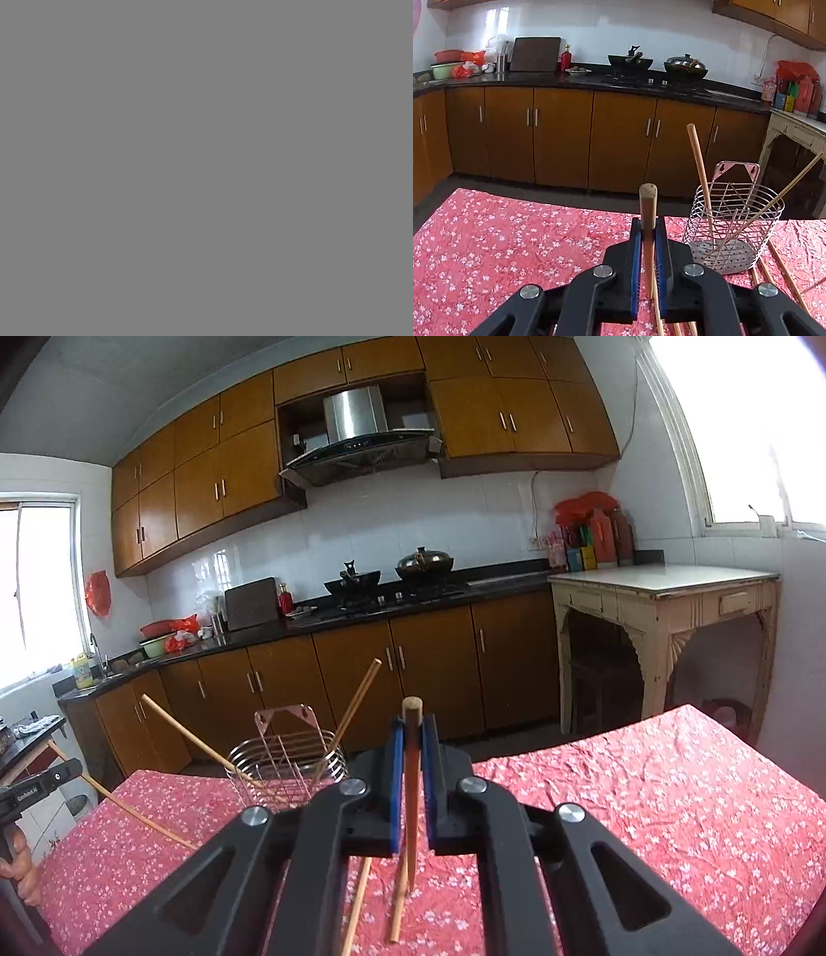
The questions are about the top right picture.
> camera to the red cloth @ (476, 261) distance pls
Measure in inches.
Depth: 11.9 inches.
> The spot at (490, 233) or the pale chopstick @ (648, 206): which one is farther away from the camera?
The spot at (490, 233) is further.
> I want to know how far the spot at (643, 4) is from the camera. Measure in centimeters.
156.0 centimeters.
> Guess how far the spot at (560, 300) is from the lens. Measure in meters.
Close to 0.072 meters.
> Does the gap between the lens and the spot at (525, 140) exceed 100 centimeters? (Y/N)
Y
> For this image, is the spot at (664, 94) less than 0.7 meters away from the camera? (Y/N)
N
